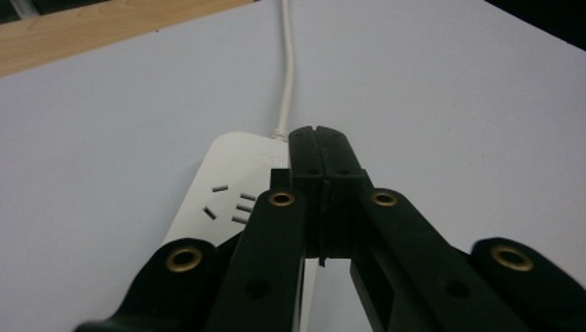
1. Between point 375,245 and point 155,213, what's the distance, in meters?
0.139 m
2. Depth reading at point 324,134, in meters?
0.108 m
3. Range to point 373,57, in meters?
0.297 m
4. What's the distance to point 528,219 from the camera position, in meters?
0.208 m
